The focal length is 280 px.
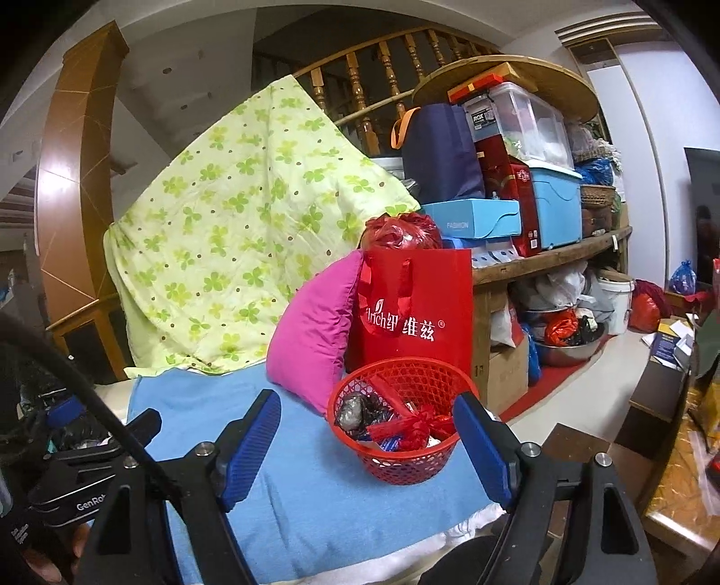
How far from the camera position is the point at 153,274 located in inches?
39.88

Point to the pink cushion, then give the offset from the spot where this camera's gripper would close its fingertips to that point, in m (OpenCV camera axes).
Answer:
[315,333], offset (-0.114, 0.002, 0.498)

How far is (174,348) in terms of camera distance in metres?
1.043

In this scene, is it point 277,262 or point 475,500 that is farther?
point 277,262

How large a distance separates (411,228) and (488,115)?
26.43 inches

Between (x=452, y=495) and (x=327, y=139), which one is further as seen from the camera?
(x=327, y=139)

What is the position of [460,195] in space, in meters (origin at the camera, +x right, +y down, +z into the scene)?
(0.299, -0.381, 0.769)

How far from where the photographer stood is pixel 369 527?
33.5 cm

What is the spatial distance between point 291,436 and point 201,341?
730 millimetres

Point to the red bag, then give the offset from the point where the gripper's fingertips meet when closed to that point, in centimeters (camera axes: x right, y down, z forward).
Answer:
(416,311), offset (9.9, -4.8, 39.9)

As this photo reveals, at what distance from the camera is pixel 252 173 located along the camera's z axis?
1.123 m

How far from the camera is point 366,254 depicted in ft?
2.084

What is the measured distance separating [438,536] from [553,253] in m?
0.948

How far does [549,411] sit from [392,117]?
1.904 metres

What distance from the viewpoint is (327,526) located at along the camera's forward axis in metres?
0.335

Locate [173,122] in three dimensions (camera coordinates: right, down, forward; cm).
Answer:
(-245.0, -248.9, 222.0)

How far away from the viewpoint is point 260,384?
80.3cm

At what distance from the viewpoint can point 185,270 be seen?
1.080m

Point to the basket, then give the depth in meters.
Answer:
(401, 432), 0.382 meters
